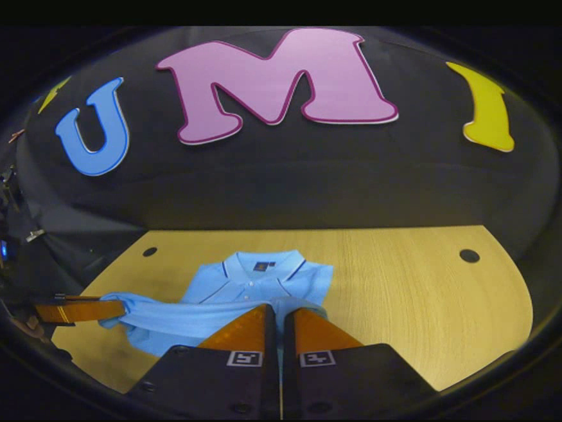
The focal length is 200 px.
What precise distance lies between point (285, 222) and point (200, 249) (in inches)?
10.30

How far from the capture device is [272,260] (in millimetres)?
438

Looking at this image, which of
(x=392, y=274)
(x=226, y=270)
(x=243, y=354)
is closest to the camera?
(x=243, y=354)

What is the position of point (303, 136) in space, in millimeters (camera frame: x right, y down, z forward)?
(41, -156, 327)

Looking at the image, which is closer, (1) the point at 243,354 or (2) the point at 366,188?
(1) the point at 243,354

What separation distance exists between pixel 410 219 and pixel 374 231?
0.113 m

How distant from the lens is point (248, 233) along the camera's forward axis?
567mm

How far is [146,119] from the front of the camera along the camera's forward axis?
11.59 inches

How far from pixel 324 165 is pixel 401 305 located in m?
0.338

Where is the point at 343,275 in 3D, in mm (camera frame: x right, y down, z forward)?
(130, 146, 363)

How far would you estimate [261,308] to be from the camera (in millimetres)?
124

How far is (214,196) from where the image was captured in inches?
18.74

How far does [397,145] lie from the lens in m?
0.298

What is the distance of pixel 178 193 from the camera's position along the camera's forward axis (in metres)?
0.476

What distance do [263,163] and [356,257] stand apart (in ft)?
1.008

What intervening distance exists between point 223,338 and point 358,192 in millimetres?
408

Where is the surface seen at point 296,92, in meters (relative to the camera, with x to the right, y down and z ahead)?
(0.027, -0.228, 0.259)

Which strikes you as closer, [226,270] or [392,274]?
[392,274]

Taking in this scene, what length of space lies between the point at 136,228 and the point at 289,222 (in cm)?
63.4

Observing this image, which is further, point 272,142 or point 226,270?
point 226,270

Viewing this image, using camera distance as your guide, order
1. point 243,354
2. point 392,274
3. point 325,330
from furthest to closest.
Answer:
point 392,274 > point 325,330 > point 243,354

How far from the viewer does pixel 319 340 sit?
78 mm

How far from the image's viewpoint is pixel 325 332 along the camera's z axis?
0.087 metres
